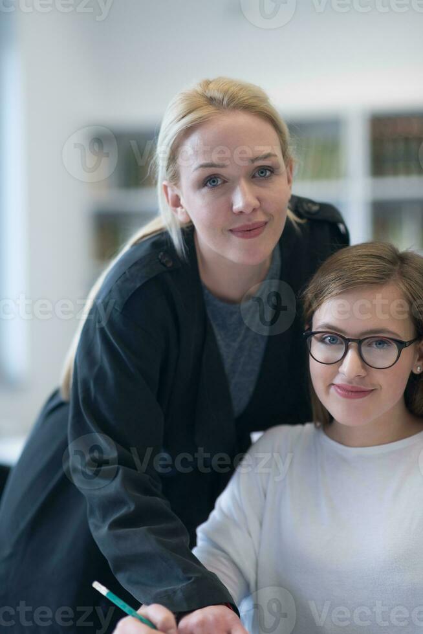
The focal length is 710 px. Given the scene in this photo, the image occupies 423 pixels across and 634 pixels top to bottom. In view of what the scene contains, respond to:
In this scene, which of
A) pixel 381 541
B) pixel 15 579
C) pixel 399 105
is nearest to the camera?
pixel 381 541

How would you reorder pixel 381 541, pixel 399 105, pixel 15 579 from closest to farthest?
pixel 381 541
pixel 15 579
pixel 399 105

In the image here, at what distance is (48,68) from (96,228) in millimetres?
872

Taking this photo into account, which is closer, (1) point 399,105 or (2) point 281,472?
(2) point 281,472

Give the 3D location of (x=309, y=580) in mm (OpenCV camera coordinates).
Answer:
(162, 435, 1178)

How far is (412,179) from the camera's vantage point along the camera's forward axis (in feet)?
11.6

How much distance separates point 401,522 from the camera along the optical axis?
1160mm

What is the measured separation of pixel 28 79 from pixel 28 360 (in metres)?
1.37

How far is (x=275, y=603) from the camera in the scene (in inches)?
47.5

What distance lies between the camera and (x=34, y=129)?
3510 millimetres

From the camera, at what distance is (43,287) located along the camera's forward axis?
3.60 metres

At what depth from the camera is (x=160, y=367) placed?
4.33 ft

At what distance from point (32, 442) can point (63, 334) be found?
2298mm

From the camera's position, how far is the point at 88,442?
1226 mm

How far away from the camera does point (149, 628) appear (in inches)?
36.2

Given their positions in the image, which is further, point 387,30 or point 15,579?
point 387,30

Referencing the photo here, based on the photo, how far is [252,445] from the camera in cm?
138

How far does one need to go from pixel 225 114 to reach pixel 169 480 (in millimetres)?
747

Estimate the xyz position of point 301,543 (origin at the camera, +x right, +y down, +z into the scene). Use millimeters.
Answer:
(152, 381, 1200)

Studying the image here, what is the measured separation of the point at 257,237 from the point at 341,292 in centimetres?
18

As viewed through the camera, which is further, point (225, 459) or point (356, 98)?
point (356, 98)

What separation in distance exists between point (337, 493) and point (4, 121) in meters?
2.91

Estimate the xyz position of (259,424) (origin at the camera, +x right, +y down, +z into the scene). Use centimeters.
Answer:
(10, 23, 154)
